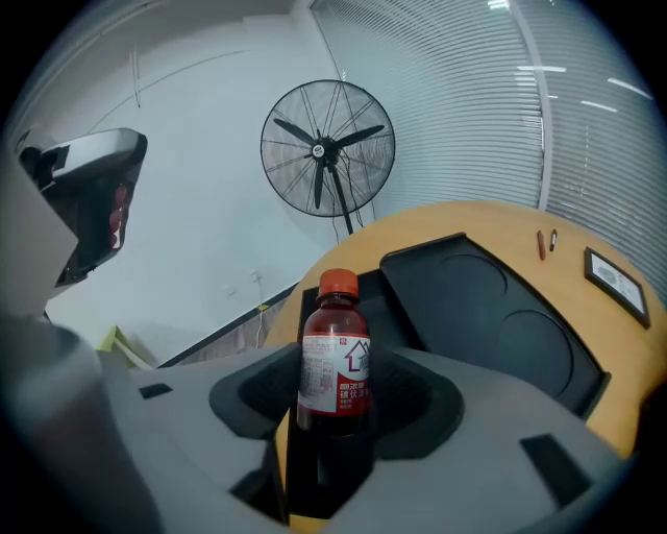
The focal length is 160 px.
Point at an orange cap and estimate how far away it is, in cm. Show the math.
Location: (335, 281)
Opposite edges: (320, 282), (358, 283)
Size in pixels = sqrt((358 - 320)**2 + (283 - 282)**2) = 38 px
Physical size ~ 2.6 cm
Depth = focal length * physical size / size in pixels = 160 * 2.6 / 38 = 10.9 cm
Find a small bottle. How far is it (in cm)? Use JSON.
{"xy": [335, 393], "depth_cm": 7.7}
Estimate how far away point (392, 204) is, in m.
1.059
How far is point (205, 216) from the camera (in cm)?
85.0
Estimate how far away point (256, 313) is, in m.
1.256
